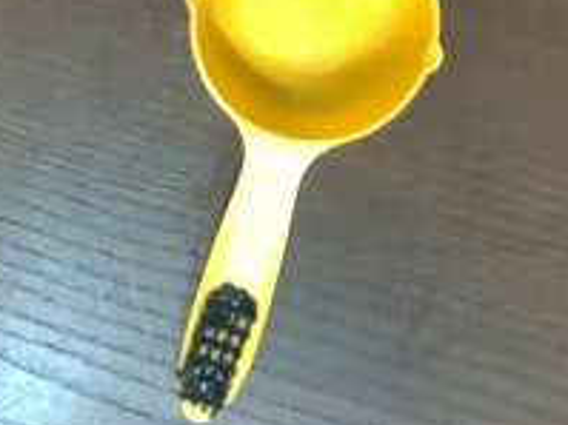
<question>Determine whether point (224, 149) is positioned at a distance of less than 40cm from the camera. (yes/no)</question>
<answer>Yes.</answer>
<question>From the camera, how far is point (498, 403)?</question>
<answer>I'd say 29.8cm.</answer>
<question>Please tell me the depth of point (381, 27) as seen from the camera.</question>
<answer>The camera is 26.2cm from point (381, 27).</answer>
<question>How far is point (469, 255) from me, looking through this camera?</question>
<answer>The depth is 28.8cm.</answer>
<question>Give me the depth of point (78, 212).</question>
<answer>Roughly 27.5cm from the viewpoint.</answer>
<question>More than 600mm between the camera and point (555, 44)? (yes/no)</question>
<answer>No.</answer>
